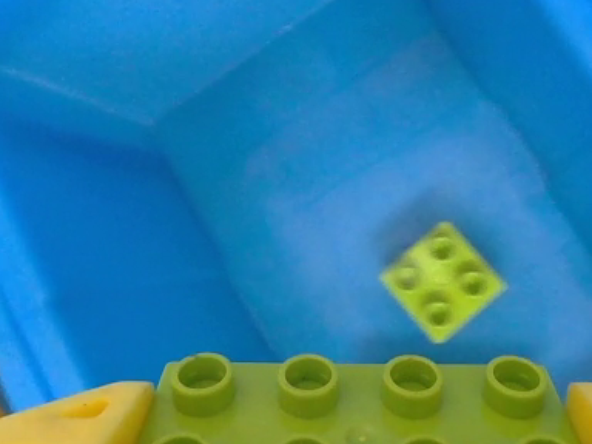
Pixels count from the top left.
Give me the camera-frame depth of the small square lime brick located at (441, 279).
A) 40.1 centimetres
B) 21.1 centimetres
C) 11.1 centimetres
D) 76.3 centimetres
B)
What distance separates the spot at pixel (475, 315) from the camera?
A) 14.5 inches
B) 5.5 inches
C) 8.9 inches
C)
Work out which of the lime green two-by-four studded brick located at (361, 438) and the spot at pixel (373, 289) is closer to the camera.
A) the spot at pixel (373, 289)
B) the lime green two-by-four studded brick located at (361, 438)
B)
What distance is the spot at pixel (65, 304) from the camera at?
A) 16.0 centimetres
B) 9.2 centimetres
A)
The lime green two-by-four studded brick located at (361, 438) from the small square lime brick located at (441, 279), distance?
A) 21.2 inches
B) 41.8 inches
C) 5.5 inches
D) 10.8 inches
C)
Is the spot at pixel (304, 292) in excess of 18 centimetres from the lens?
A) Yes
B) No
A)
